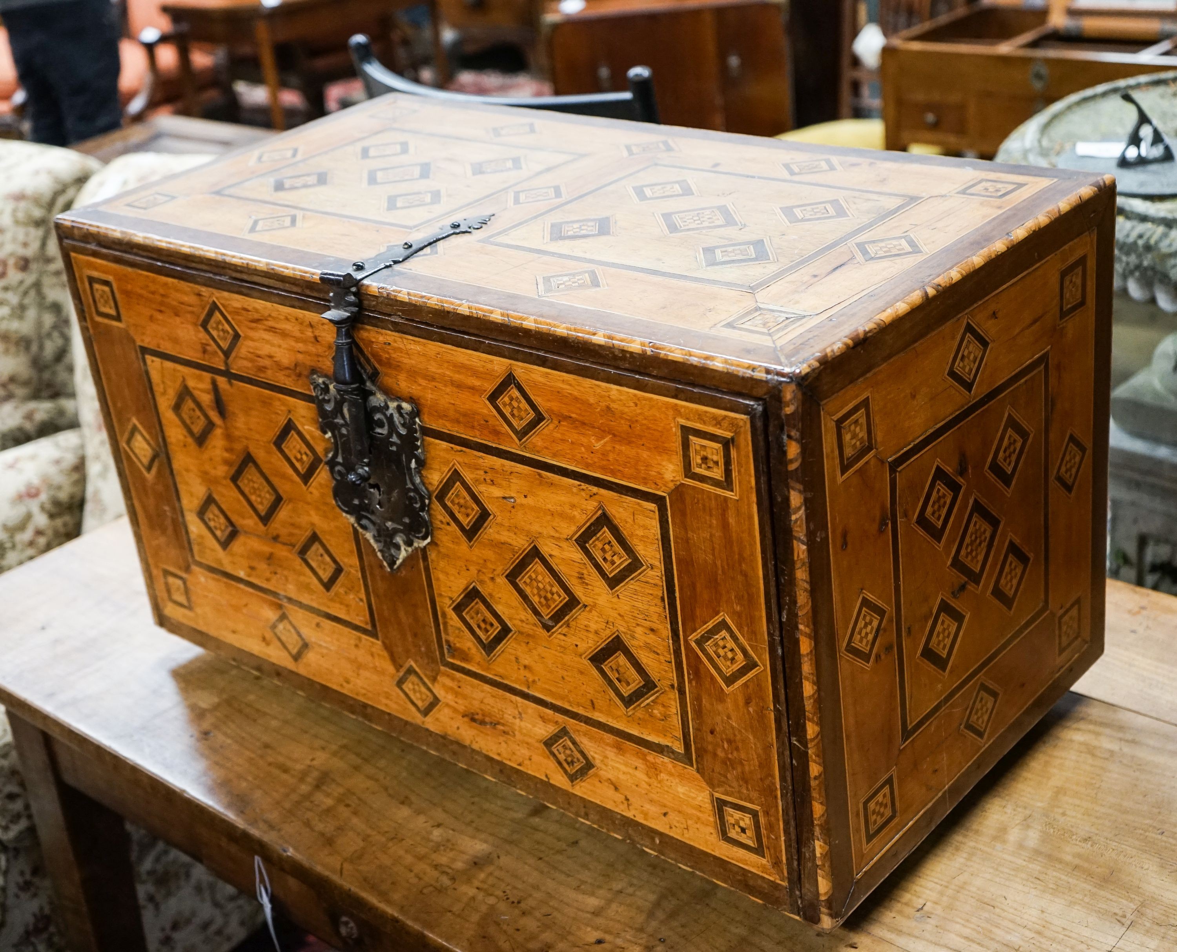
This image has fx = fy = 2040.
Prompt: How far apart, point to point, are the chest lid at <596, 230> and the iron hasp latch at <374, 420>?
(1) 0.2 m (2) 0.4 m
Response: (1)

Prompt: How far apart, point to point, are the point at <295, 221> and the point at <985, 466>?
(1) 1.2 m (2) 1.8 m (3) 0.8 m (4) 0.6 m
Response: (4)

Prompt: How far apart, point to point, are the point at <889, 420> and the point at <335, 317>?
(1) 0.1 m (2) 0.2 m (3) 0.4 m (4) 0.8 m
Response: (3)

